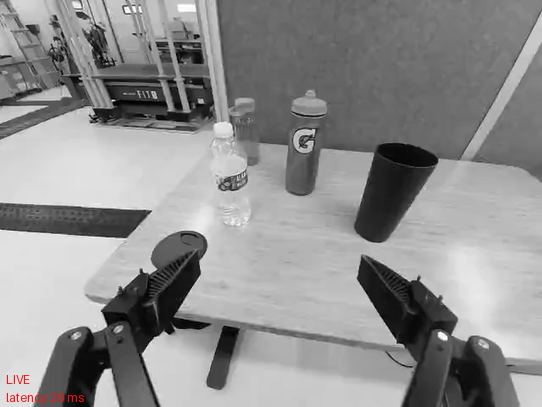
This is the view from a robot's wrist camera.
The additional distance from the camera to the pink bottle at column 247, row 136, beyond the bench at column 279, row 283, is 22.6 centimeters.
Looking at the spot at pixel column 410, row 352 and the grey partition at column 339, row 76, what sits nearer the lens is the spot at pixel column 410, row 352.
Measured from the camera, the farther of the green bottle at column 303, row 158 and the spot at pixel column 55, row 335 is the spot at pixel column 55, row 335.
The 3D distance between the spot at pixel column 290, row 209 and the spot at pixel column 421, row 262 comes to 26.5 centimeters.
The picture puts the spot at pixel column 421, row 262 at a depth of 35.6 centimeters.
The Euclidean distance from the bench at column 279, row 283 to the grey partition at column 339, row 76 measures 60.7 centimeters.
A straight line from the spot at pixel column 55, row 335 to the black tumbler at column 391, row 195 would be 142.1 centimeters long.
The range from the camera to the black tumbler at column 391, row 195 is 31.2 centimeters.
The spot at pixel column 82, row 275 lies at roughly 108.8 centimeters from the camera.
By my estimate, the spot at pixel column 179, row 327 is 91.1 centimeters from the camera.
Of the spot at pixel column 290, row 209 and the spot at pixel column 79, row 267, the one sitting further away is the spot at pixel column 79, row 267.
